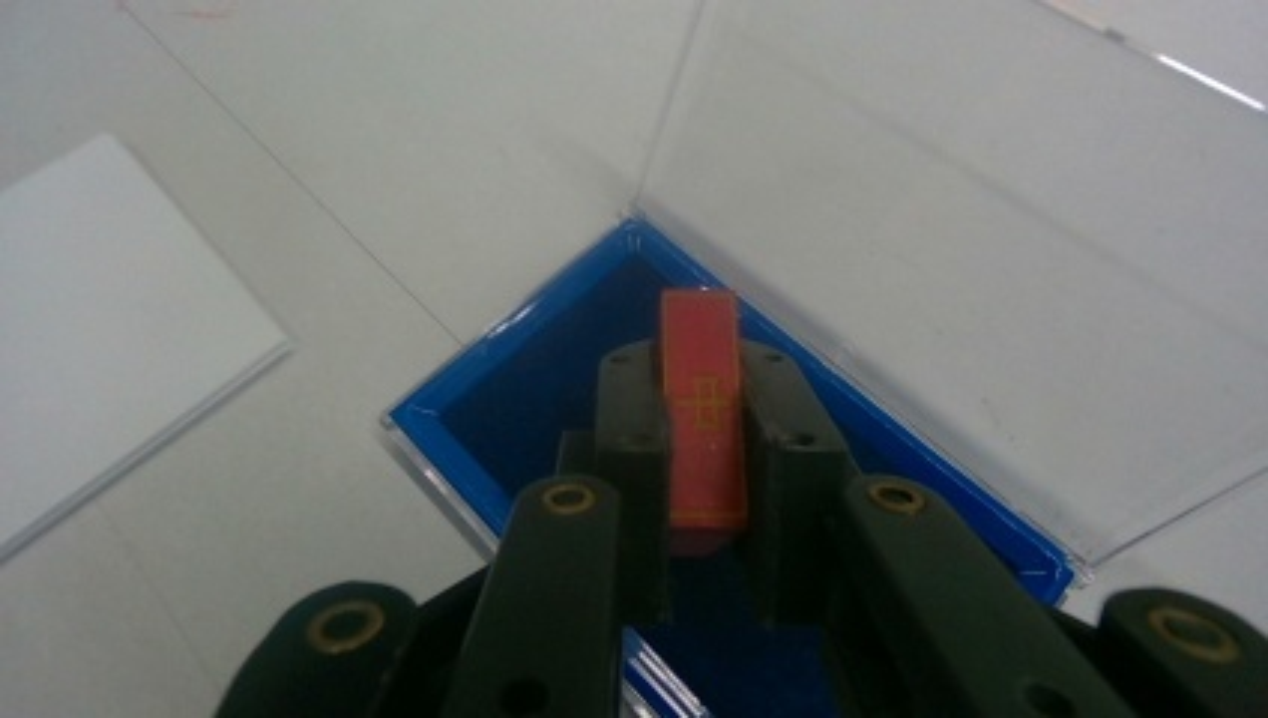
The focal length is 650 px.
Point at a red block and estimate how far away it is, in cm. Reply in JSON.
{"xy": [698, 309], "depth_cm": 9.9}
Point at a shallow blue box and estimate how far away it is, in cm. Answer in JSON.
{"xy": [476, 426], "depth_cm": 15.2}
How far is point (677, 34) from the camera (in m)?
0.235
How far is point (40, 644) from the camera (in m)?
0.146
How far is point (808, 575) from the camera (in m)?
0.077
